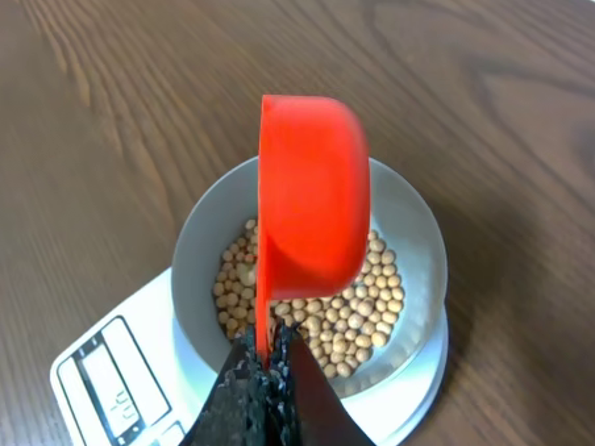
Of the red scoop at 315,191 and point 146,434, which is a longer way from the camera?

point 146,434

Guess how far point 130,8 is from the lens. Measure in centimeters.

42.2

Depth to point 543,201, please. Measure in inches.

10.8

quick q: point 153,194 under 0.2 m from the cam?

no

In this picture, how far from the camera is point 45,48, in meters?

0.415

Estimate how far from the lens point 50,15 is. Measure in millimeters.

439

